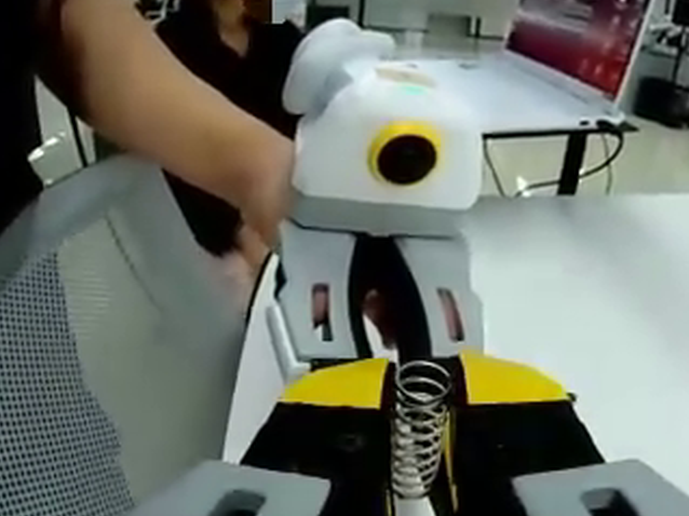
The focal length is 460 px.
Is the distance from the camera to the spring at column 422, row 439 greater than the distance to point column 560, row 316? No
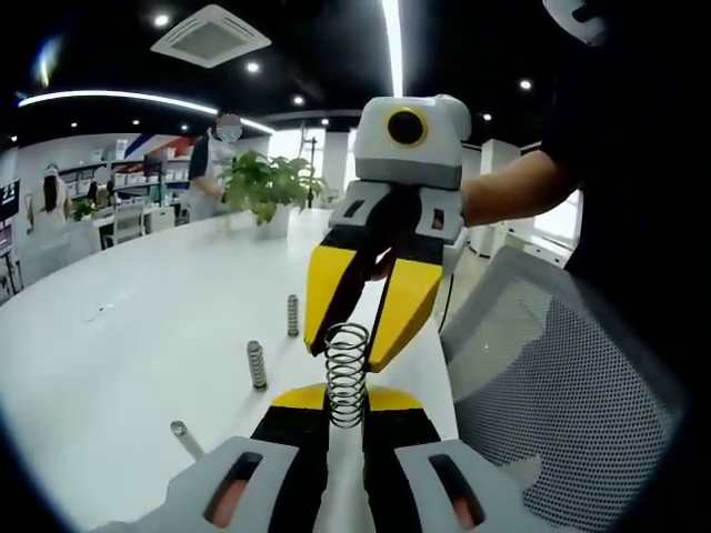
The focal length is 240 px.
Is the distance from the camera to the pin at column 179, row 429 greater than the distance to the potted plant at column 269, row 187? No
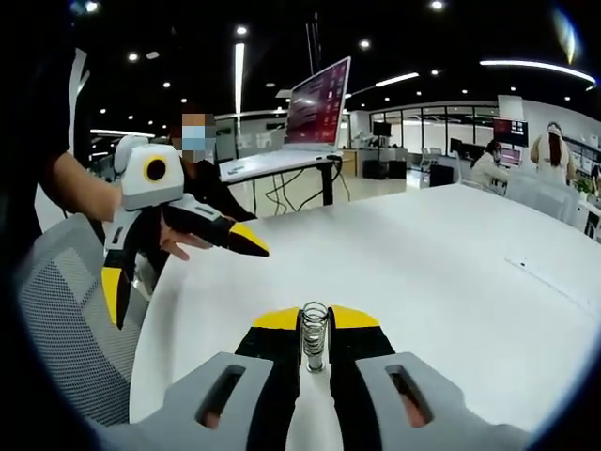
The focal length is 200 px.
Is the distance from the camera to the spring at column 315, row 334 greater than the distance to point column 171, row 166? No
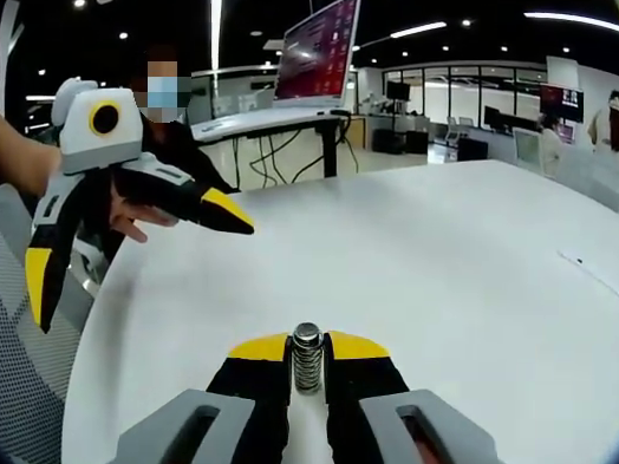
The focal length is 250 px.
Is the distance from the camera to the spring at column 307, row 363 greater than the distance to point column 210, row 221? No
